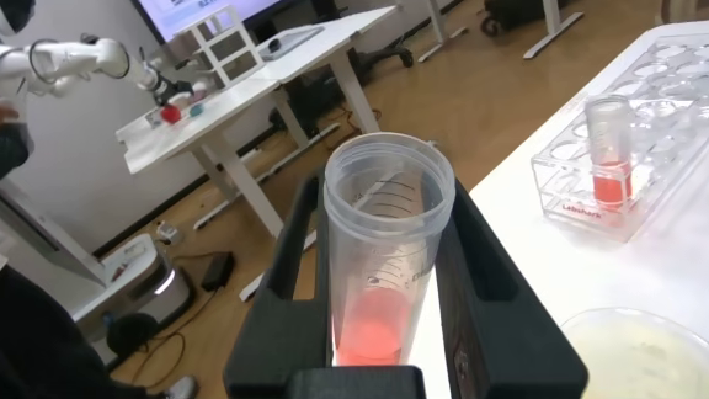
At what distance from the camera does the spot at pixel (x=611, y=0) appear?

251.9 centimetres.

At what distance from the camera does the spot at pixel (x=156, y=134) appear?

159.1 centimetres.

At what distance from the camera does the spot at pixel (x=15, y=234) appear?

145.5 centimetres.

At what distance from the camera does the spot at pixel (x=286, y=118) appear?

261.8 centimetres.

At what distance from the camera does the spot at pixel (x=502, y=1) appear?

270.9 centimetres.

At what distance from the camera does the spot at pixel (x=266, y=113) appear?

331.9 centimetres.

